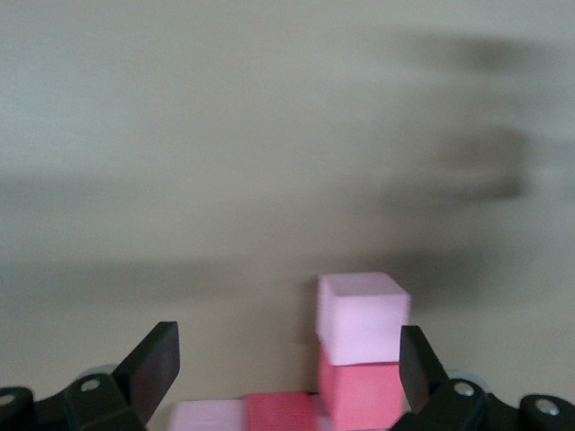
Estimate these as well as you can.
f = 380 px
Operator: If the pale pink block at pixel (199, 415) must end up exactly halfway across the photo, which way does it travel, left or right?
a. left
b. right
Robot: b
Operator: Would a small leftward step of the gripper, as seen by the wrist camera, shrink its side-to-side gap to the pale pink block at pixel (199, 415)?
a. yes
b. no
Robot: a
